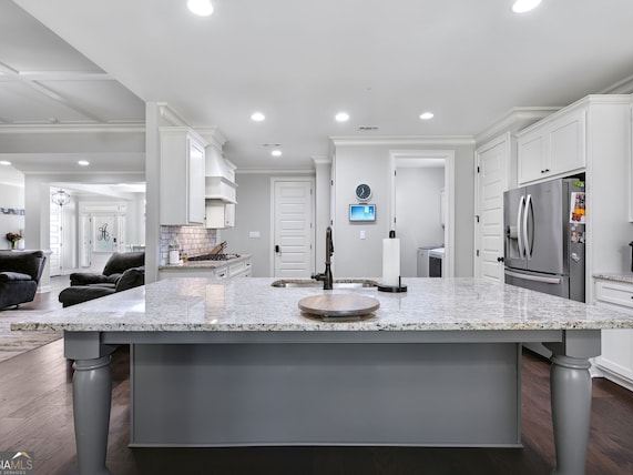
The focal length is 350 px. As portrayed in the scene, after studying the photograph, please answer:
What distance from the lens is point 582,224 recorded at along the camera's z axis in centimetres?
292

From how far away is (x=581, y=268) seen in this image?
115 inches

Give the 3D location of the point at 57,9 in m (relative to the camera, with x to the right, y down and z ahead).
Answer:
(-1.55, -1.37, 2.12)

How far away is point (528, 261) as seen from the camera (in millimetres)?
3310

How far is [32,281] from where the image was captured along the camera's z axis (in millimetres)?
5695

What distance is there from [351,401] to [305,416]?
0.26m

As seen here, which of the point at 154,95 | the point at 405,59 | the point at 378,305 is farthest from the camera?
the point at 154,95

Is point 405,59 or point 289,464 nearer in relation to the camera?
point 289,464

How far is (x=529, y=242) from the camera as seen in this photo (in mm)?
3281

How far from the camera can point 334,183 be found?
16.6 ft

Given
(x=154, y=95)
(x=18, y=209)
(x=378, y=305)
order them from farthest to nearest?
(x=18, y=209)
(x=154, y=95)
(x=378, y=305)

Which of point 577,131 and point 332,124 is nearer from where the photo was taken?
point 577,131

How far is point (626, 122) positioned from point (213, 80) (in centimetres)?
344

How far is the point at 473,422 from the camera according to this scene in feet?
6.04

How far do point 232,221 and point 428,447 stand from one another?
434 cm

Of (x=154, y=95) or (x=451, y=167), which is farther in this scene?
(x=451, y=167)

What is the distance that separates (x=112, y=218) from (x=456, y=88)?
10614 millimetres

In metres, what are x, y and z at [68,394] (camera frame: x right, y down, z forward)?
(-1.81, 1.14, 2.58)

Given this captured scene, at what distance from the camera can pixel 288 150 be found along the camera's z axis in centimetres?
566

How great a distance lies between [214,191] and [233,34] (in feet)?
8.17

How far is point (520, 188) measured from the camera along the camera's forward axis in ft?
11.5

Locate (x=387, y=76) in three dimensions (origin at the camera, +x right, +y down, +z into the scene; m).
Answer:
(0.60, -1.36, 2.98)

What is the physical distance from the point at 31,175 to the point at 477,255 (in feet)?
27.6
